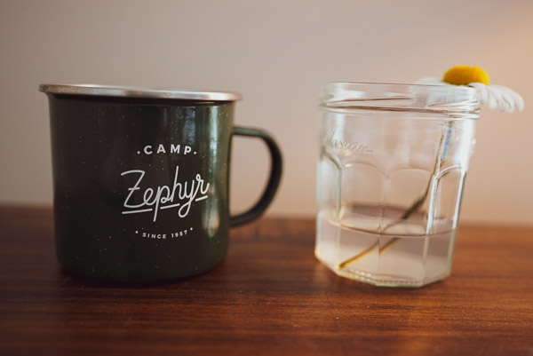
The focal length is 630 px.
Measure how much further back pixel (509,34) is relative to the jar mouth at (401,99). I need it in metres. Answer in JSON.
Answer:
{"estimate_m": 0.104}
what depth is the dark green enamel mug at
I need it in metres. Answer in JSON.
Answer:
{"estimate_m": 0.272}
Where along the depth axis is the glass jar at (392,178), counting from the camera, in metres? Answer in JSON.
Answer:
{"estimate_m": 0.300}
Of the mug handle and the mug rim at (139,92), is the latter farther from the camera? Answer in JSON.
Answer:
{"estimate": false}
What's the distance from my viewpoint to the daisy flower, in metres? Answer in JSON.
Answer:
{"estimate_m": 0.288}
Guess how far pixel (449,5) is from the lens. I need it in metres. Answer in JSON.
Answer:
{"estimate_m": 0.389}
Please estimate how far the jar mouth at (401,99) lies from the glass jar at (392,178). I need it in metres. Answer in JSON.
Answer:
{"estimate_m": 0.039}
Report the depth value at pixel (148,213). I need it in metres. Answer in JSON.
Answer:
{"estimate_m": 0.275}
